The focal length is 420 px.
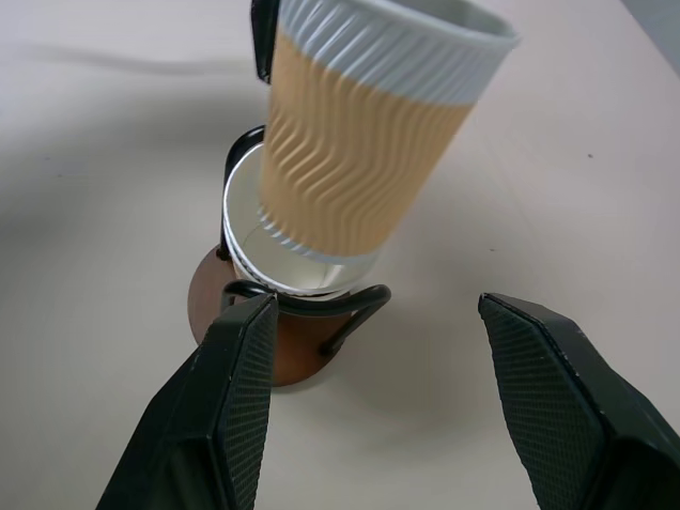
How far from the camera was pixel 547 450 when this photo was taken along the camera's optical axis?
0.237 feet

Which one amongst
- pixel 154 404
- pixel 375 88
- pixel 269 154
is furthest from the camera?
pixel 269 154

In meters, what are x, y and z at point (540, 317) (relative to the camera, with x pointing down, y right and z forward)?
(0.012, 0.039, 0.081)

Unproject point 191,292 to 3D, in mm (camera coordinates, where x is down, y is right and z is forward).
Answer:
(23, -89, 254)

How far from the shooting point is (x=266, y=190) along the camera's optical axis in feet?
0.498

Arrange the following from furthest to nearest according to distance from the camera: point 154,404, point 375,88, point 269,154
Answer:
point 269,154
point 375,88
point 154,404

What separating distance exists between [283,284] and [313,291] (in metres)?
0.013

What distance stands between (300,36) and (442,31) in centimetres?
3.5

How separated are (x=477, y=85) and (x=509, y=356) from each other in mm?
73

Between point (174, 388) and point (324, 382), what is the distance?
195 mm

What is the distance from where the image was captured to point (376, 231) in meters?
0.158

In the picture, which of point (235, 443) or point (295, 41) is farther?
point (295, 41)

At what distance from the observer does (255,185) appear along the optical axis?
182 mm

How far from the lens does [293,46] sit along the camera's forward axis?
0.360 feet

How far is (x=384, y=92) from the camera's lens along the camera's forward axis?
10.9 centimetres

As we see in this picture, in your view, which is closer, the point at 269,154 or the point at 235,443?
the point at 235,443

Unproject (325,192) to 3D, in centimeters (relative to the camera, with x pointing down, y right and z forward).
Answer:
(-2.0, -0.5, 13.8)

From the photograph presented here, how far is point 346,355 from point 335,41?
19.4 centimetres

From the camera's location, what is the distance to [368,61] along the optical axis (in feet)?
0.339

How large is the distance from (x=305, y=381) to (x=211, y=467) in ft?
0.644

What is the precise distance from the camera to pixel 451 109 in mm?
118

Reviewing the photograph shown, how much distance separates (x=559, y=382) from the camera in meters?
0.069
